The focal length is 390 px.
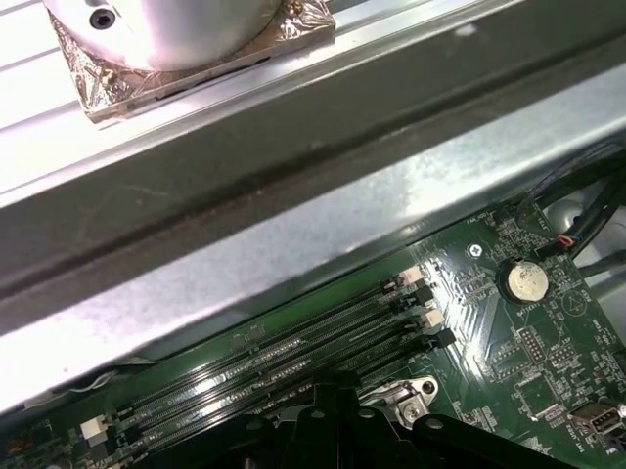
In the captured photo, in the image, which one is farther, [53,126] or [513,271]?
[53,126]

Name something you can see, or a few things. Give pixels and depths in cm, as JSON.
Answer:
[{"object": "wall", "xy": [391, 195], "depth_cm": 4.2}, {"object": "foil", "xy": [198, 72], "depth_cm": 23.3}]

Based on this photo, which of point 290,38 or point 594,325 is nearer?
point 594,325

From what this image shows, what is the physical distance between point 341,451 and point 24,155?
242 mm

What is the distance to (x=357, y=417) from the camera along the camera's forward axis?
0.108 metres

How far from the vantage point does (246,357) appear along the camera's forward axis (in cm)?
18.1

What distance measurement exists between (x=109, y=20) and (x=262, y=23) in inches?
3.39

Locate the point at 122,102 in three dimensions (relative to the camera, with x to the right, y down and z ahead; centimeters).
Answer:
(-11.3, -8.1, 22.7)

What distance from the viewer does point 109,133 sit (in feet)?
0.758

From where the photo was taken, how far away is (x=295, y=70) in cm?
24.4

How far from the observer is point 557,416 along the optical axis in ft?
0.591

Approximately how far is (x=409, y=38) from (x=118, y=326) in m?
0.268

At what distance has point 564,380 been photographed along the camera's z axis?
7.23 inches

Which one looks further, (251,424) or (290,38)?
(290,38)

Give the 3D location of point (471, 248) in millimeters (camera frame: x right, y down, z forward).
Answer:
(81, 5, 196)

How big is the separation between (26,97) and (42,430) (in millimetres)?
193

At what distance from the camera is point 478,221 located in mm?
200

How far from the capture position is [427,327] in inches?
6.80
